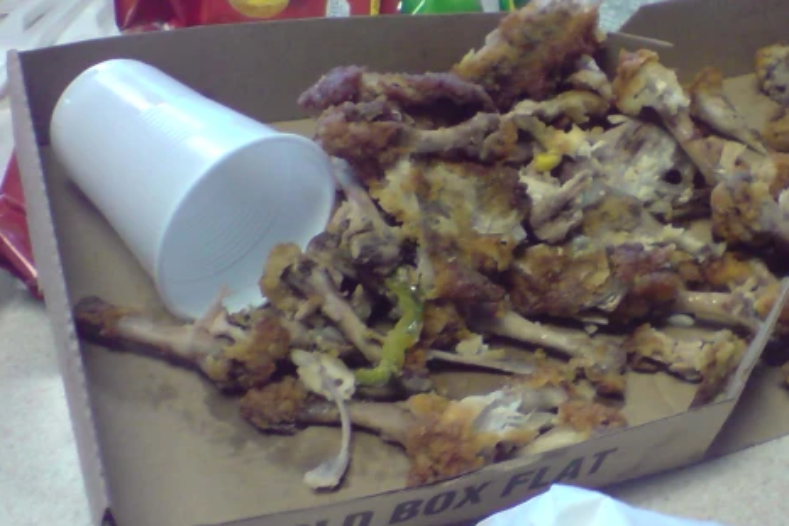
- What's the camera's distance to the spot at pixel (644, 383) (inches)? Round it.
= 21
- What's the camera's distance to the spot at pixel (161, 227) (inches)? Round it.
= 19
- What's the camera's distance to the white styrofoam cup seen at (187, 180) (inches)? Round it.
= 19
